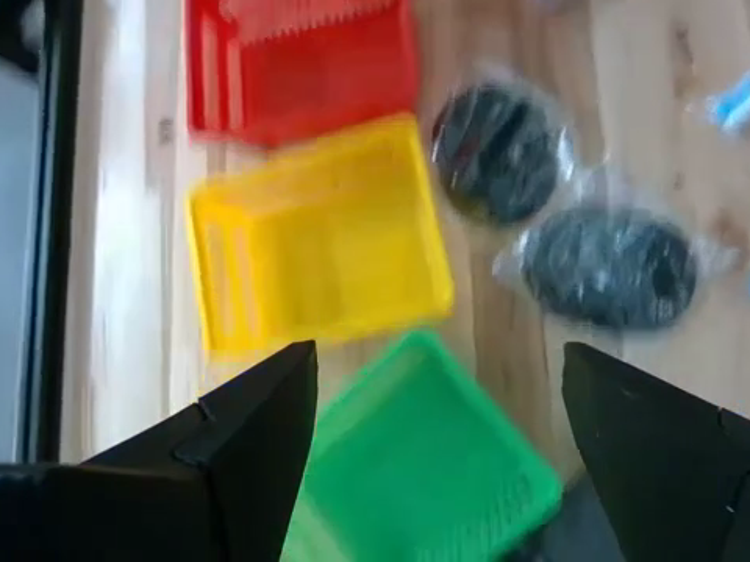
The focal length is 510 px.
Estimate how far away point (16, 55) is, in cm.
43.3
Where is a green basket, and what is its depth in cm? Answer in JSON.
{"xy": [432, 486], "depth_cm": 31.4}
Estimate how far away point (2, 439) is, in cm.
141.1
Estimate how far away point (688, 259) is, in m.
0.29
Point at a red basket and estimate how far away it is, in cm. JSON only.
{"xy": [300, 63], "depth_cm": 37.5}
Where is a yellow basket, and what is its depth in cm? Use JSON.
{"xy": [321, 259], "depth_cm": 34.9}
